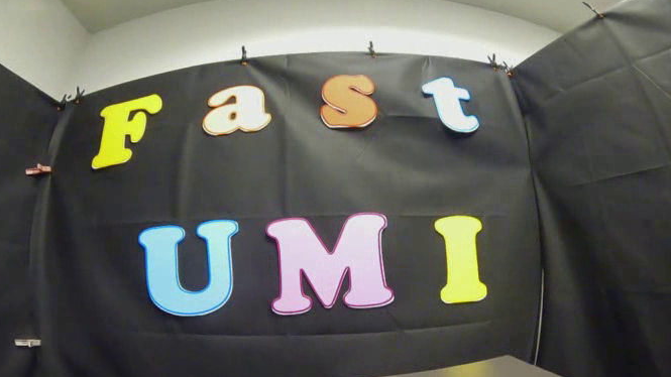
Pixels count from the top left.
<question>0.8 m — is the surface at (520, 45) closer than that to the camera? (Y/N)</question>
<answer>N</answer>
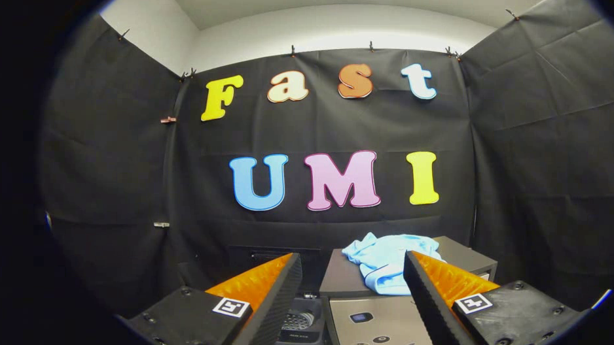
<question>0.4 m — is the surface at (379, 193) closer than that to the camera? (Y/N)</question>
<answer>N</answer>
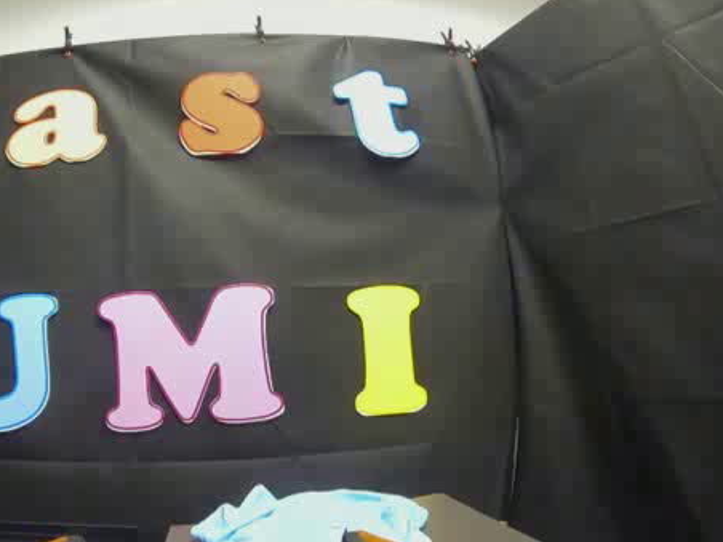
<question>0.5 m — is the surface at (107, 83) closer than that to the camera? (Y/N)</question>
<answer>N</answer>
